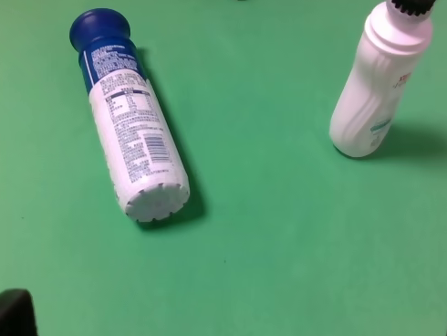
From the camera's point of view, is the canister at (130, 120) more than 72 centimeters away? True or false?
False.

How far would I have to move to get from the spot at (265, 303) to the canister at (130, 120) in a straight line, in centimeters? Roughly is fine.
15 centimeters.

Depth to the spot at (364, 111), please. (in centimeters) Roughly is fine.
37 centimeters.

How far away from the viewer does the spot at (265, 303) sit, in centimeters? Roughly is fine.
36 centimeters.

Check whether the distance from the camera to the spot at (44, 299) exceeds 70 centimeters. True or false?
False.

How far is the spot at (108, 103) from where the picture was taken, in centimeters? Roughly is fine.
39 centimeters.

